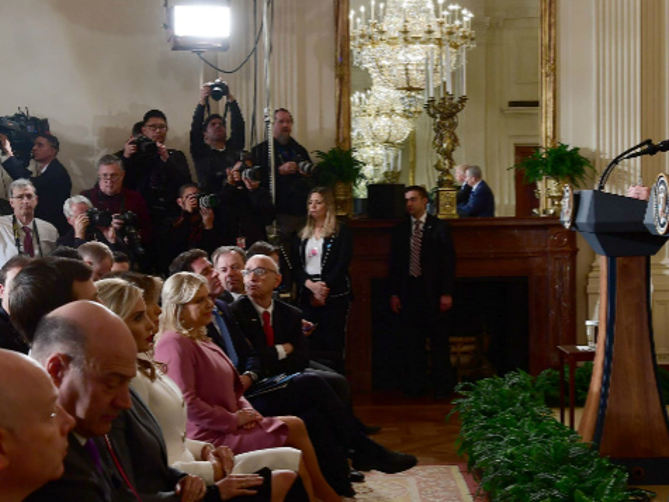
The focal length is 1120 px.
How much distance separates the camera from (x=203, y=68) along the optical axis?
28.0ft

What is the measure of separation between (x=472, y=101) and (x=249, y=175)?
2.12 metres

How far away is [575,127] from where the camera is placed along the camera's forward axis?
28.4 ft

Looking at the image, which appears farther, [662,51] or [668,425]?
[662,51]

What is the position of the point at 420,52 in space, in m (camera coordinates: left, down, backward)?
(-0.66, -1.52, -8.57)

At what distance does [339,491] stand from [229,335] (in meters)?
0.89

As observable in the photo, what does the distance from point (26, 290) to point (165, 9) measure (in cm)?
575

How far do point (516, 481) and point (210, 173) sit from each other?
14.2 feet

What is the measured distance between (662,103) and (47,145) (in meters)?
4.65

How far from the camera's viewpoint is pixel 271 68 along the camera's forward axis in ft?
28.0

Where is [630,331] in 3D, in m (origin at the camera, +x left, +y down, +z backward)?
(-1.27, 0.34, -4.72)

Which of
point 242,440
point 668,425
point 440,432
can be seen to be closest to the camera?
point 242,440

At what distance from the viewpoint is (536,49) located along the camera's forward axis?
28.7ft

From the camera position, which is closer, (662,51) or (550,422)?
(550,422)

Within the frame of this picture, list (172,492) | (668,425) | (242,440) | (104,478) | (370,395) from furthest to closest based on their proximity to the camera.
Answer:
(370,395), (668,425), (242,440), (172,492), (104,478)

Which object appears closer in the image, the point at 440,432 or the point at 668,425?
the point at 668,425

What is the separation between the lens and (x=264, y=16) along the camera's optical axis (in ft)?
27.5

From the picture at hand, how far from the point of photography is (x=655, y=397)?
4.74m

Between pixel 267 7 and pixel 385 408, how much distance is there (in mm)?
3052

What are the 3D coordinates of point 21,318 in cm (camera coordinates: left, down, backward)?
(70, 15, -256)

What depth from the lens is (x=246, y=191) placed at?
7.65 metres

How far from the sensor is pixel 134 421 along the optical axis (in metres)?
2.86

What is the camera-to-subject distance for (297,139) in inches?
336
